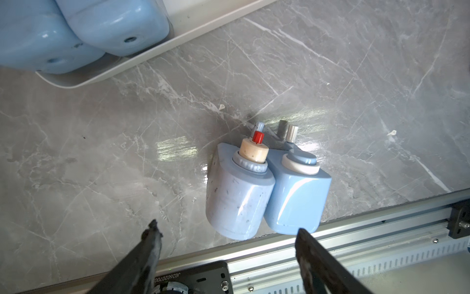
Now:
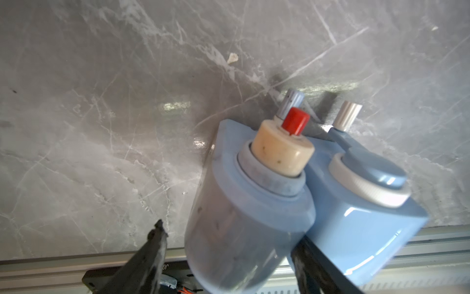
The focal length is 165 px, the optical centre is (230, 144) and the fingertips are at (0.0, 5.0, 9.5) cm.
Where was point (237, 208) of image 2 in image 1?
[236, 179]
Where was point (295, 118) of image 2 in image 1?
[257, 135]
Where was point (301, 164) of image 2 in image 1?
[264, 156]
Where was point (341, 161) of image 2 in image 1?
[286, 157]
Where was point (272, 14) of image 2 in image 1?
[241, 83]
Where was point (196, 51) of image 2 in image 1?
[200, 105]
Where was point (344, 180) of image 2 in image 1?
[287, 165]
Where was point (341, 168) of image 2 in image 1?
[286, 160]
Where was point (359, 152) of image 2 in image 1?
[295, 151]
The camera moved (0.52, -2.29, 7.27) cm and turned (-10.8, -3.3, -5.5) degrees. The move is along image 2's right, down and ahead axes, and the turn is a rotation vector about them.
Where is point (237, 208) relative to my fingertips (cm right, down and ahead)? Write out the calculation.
Same point in image 1: (236, 179)
Lens distortion: small
Corrected for the turn = (236, 179) rotated by (10.8, 3.3, 5.5) degrees = (243, 148)
Disparity in y = 148 - 208 = -60 px
Pixels from centre = 148 - 144 = 4 px
Depth = (focal length * move down - pixels from centre * move ahead) / disparity = (165 * (-2.29) - 4 * 7.27) / (-60) = (-377.85 - 29.08) / (-60) = -406.93 / (-60) = 6.8 cm
Right of the camera: about 0.3 cm
Down from the camera: about 2.4 cm
Offset = (right, down, depth) - fingertips = (0.3, 2.4, 6.8) - (0.0, 5.0, 9.5) = (0.3, -2.6, -2.7) cm
Is that point where the fingertips would close? no
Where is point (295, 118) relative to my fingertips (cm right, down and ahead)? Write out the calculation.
Same point in image 1: (257, 135)
Lens distortion: small
Corrected for the turn = (257, 135) rotated by (10.8, 3.3, 5.5) degrees = (270, 106)
Disparity in x = 270 - 295 = -25 px
Pixels from centre = 270 - 230 = 40 px
Depth = (focal length * move right - pixels from centre * move ahead) / disparity = (165 * 0.52 - 40 * 7.27) / (-25) = (85.8 - 290.8) / (-25) = -205 / (-25) = 8.2 cm
Right of the camera = (x - centre x) * depth / focal length = (295 - 230) * 8.2 / 165 = 3.2 cm
Down from the camera = (y - centre y) * depth / focal length = (118 - 144) * 8.2 / 165 = -1.3 cm
Offset = (right, down, depth) - fingertips = (3.2, -1.3, 8.2) - (0.0, 5.0, 9.5) = (3.2, -6.3, -1.3) cm
Is that point where the fingertips would close? no
